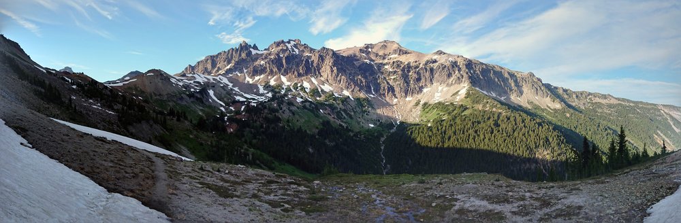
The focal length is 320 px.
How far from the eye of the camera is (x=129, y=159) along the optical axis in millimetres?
36562

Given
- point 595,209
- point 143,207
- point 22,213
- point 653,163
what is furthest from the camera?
point 653,163

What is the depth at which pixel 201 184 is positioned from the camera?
36562 mm

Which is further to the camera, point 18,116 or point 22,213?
point 18,116

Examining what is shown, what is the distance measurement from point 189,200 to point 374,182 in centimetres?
4058

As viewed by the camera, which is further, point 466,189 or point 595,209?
point 466,189

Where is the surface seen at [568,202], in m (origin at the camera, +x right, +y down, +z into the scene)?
(22.19, 8.92, 30.94)

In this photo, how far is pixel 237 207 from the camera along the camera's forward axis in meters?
30.8

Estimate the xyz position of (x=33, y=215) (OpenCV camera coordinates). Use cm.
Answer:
(-1371, 467, 1419)

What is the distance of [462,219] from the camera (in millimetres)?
32219

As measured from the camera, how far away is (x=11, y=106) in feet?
129

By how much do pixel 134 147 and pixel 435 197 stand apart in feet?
148

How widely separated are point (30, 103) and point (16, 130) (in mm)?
37900

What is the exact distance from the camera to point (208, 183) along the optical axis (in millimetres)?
38094

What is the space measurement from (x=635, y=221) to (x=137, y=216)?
34568 millimetres

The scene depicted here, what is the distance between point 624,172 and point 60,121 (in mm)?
98420

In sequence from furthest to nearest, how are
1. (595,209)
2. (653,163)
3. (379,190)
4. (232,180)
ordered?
(653,163)
(379,190)
(232,180)
(595,209)

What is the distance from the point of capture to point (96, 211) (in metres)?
18.2

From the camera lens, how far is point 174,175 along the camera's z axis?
36688mm

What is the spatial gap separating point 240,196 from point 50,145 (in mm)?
17814

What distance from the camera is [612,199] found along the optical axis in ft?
96.3

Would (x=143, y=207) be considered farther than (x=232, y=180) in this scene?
No

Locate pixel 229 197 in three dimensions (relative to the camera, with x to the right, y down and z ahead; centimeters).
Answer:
(-1183, 921, 3394)
